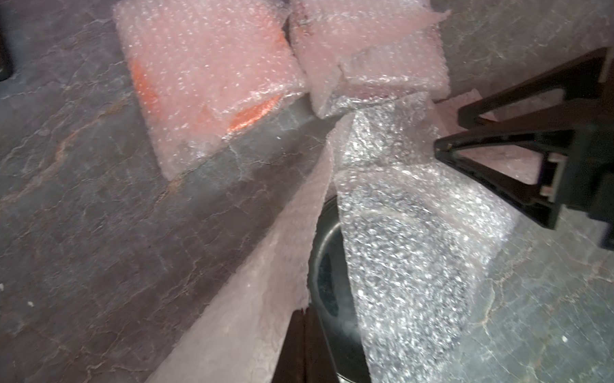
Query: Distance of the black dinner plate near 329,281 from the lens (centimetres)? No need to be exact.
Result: 20
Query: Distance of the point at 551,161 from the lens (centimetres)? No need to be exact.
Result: 12
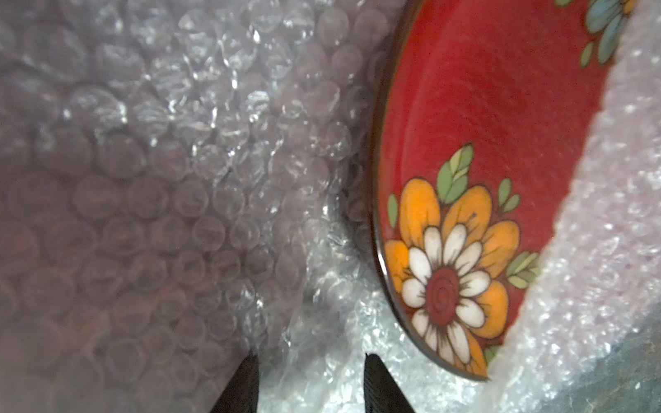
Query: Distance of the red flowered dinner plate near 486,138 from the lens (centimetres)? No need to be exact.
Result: 10
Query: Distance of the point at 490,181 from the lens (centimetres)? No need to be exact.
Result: 11
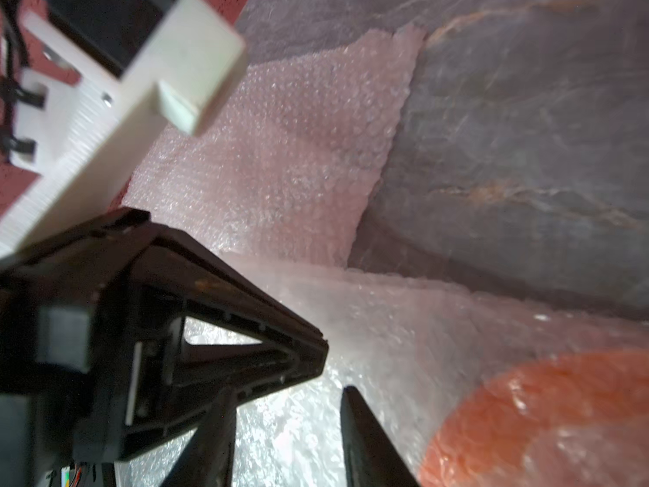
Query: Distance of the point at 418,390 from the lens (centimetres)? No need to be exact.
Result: 15
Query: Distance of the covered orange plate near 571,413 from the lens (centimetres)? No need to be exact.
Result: 11
